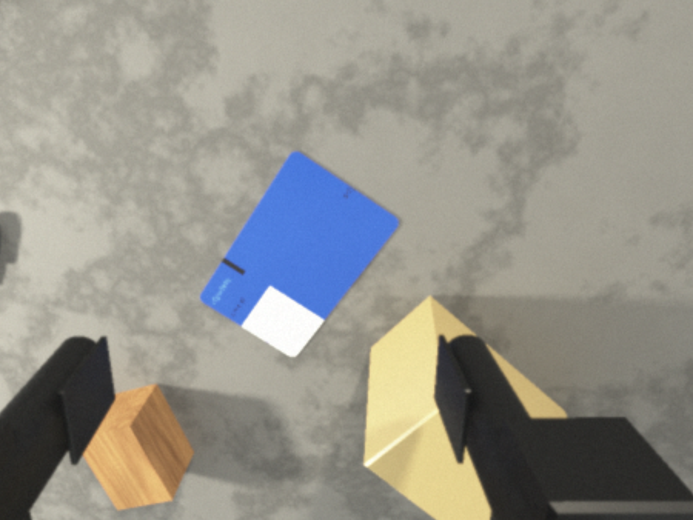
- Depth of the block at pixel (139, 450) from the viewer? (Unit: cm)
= 25.1
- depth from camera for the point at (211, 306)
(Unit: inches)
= 10.0
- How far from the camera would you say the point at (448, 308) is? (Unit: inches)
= 9.7
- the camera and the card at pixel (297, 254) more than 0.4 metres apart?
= no
